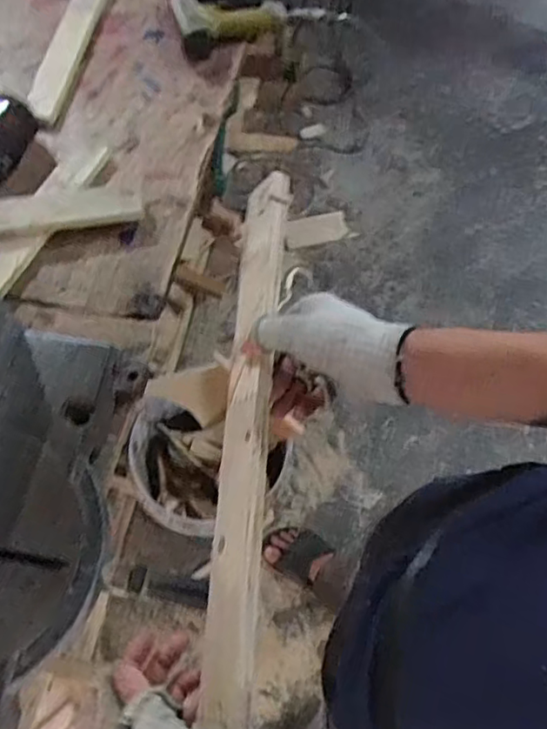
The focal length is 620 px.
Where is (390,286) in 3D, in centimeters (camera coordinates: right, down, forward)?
(29.8, -20.0, 158.9)

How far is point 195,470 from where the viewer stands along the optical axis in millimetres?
1159

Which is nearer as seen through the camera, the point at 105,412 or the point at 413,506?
the point at 413,506

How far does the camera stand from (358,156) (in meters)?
1.77

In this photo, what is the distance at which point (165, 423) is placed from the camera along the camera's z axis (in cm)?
118.4

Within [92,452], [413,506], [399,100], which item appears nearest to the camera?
[413,506]

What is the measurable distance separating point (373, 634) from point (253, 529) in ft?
0.36

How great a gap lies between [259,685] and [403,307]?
0.92 m

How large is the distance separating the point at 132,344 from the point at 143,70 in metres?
0.44

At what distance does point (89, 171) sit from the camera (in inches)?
30.32

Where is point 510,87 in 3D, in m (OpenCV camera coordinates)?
(0.680, -0.797, 1.794)

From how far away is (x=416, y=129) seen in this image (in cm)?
176.7

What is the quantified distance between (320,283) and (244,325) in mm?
1038

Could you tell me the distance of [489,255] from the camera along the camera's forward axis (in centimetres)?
162.5

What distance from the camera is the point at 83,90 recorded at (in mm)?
860

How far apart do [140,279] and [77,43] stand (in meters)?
0.42

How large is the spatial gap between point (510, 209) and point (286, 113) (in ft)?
2.34

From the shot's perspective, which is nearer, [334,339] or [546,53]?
[334,339]

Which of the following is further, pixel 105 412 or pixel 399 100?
pixel 399 100

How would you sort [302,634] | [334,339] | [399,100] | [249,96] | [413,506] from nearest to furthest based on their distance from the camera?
1. [334,339]
2. [413,506]
3. [302,634]
4. [249,96]
5. [399,100]

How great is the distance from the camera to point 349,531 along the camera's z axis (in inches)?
51.74

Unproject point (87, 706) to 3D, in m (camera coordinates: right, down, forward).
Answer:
(-0.307, 0.564, 1.003)

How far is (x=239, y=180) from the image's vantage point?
1.68 meters
